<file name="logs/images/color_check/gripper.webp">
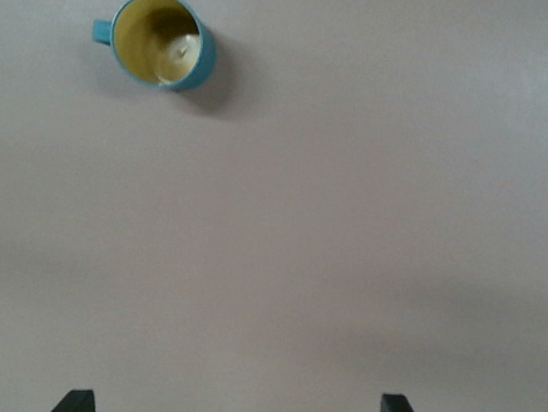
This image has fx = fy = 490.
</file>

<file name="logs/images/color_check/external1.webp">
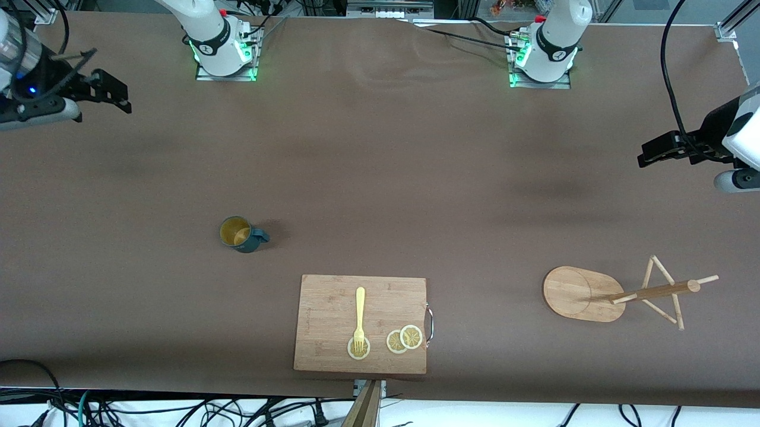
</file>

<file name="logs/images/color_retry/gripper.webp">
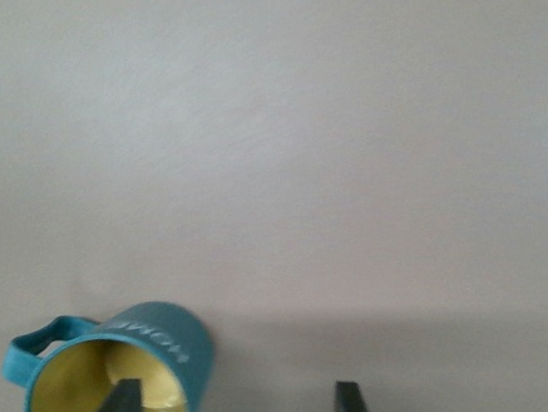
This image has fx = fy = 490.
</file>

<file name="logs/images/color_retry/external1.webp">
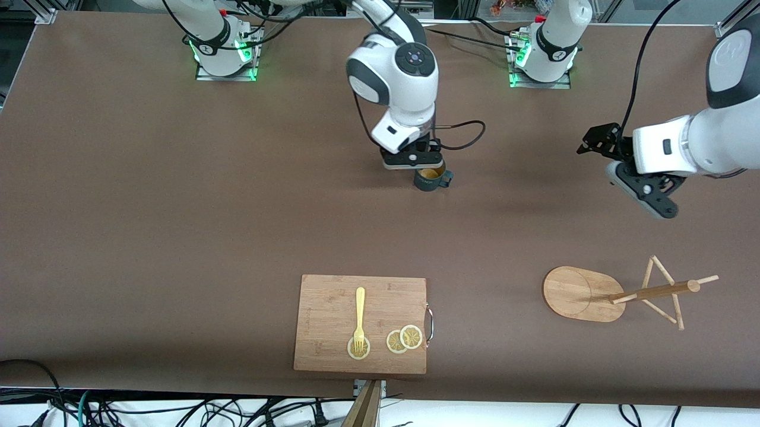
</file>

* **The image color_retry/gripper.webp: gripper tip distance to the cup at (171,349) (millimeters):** 104
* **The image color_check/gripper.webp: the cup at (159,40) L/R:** left
